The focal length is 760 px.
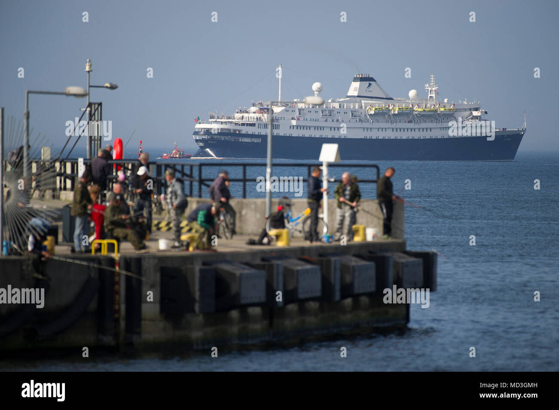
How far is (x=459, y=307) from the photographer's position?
19938mm

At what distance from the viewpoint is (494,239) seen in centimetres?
3553

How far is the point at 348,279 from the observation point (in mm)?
15031

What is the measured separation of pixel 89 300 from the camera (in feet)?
43.0

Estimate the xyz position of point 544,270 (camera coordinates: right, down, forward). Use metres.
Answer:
(9.23, 2.30, 26.62)

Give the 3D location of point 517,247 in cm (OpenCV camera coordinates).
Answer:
(1016, 182, 3256)

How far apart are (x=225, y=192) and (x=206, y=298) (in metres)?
4.16

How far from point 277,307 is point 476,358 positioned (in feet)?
13.7

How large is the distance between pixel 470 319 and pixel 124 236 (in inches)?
360

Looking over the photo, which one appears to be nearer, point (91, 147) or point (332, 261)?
point (332, 261)

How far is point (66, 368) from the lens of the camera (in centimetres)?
1286

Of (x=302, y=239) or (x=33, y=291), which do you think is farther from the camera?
(x=302, y=239)

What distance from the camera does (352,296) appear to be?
15172 mm

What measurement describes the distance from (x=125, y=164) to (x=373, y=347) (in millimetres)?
8765

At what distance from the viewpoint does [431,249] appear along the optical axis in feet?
104

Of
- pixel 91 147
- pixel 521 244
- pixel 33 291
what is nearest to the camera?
pixel 33 291

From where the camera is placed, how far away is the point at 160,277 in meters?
13.4

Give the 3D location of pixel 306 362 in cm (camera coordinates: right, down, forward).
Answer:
(51, 291, 1416)

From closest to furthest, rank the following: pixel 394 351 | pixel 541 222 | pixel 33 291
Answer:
1. pixel 33 291
2. pixel 394 351
3. pixel 541 222

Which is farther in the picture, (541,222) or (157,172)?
(541,222)

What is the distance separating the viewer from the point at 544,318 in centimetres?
1903

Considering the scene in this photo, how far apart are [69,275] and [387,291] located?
21.3 ft
